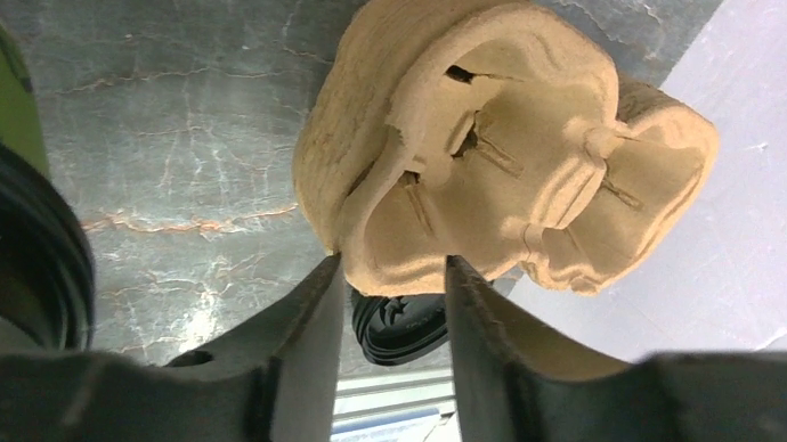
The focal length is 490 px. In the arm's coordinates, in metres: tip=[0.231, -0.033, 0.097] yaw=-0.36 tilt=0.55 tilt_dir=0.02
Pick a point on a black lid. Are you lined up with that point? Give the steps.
Black lid: pixel (399, 321)
Going straight down, the gripper lands at: (290, 129)
Error right in the image: about 0.044 m
Error up in the image: about -0.143 m
Image right, in the arm's axes = (cos(yaw), sin(yaw)) = (cos(-0.36), sin(-0.36)) = (0.936, -0.352)
Image up, in the arm's axes = (-sin(yaw), cos(yaw)) = (0.352, 0.936)
Move = error right * image right + error up * image up = 0.044 * (0.936, -0.352) + (-0.143) * (0.352, 0.936) = (-0.009, -0.149) m
Target = tip + move = (0.231, -0.033) + (-0.009, -0.149) = (0.222, -0.182) m
Length of the move = sqrt((-0.009)^2 + (-0.149)^2) = 0.149 m
Lined up (within 0.02 m)? 0.149 >= 0.02, so no
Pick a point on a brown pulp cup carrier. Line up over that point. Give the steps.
Brown pulp cup carrier: pixel (491, 153)
Going straight down, the gripper lands at: (290, 129)
Error right in the image: about 0.068 m
Error up in the image: about -0.004 m
Image right, in the arm's axes = (cos(yaw), sin(yaw)) = (cos(-0.36), sin(-0.36)) = (0.936, -0.352)
Image up, in the arm's axes = (-sin(yaw), cos(yaw)) = (0.352, 0.936)
Move = error right * image right + error up * image up = 0.068 * (0.936, -0.352) + (-0.004) * (0.352, 0.936) = (0.062, -0.028) m
Target = tip + move = (0.231, -0.033) + (0.062, -0.028) = (0.293, -0.061) m
Length of the move = sqrt(0.062^2 + (-0.028)^2) = 0.068 m
Lined up before the move (within 0.02 m)? 0.068 >= 0.02, so no
